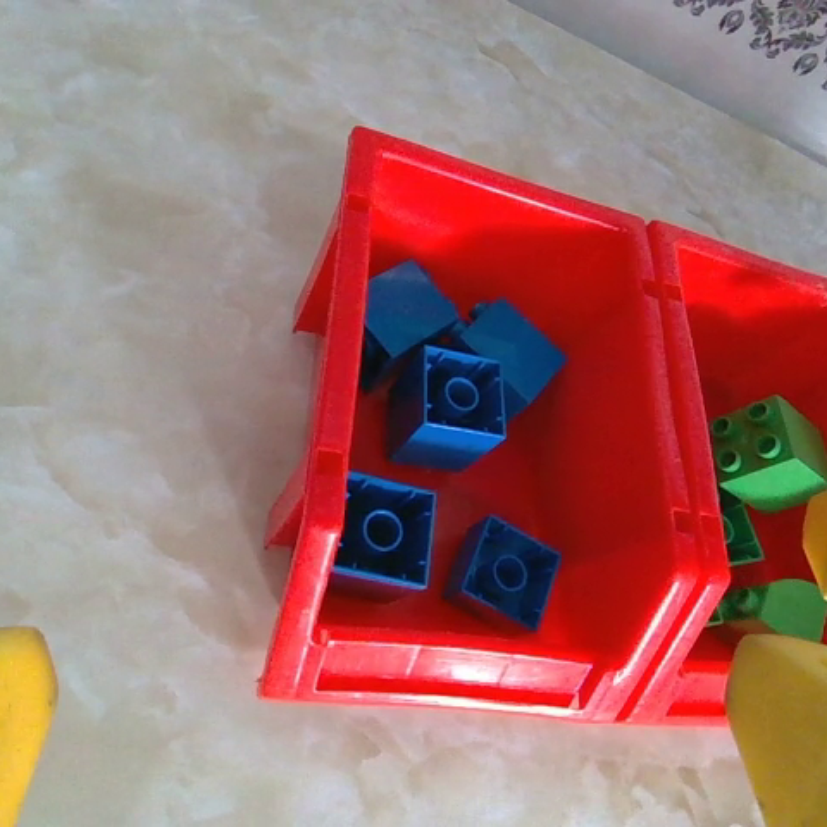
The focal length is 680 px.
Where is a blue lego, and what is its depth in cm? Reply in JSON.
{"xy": [502, 576], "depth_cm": 24.8}
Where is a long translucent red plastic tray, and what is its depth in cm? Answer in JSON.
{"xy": [677, 326], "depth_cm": 24.2}
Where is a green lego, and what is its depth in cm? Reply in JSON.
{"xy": [769, 448], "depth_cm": 27.0}
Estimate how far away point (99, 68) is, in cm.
30.4
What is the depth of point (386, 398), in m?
0.279
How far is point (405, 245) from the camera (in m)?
0.268
